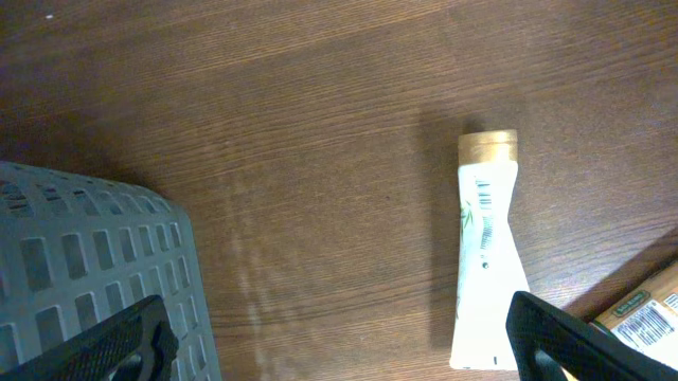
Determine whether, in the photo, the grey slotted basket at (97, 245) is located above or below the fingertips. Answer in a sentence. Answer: In the photo, the grey slotted basket at (97, 245) is above the fingertips.
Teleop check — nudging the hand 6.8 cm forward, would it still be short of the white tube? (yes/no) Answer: Yes
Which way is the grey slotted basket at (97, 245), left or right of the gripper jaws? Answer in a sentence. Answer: For alignment with the grey slotted basket, the direction of travel is left.
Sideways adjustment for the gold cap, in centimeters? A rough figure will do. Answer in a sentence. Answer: The off-center distance of the gold cap from the gripper centerline is 13 cm right.
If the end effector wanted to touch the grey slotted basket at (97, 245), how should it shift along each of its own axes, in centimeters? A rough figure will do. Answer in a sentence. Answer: The fingertips will meet the grey slotted basket at (97, 245) after a gripper-frame move of 15 cm left, 5 cm down and 11 cm forward.
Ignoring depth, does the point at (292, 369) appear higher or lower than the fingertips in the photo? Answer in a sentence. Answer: In the photo, the point at (292, 369) appears lower than the fingertips.
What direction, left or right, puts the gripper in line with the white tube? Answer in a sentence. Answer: In the photo, the white tube is found to the right of the gripper.
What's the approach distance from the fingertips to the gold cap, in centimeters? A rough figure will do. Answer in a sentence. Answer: In the gripper's forward direction, the gap from the tips to the gold cap measures 21 cm.
